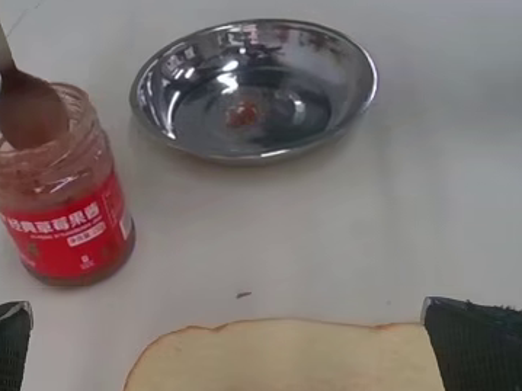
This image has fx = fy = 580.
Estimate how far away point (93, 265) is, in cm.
26.7
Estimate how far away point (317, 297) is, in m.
0.261
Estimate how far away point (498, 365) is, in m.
0.078
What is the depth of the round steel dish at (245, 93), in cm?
33.2
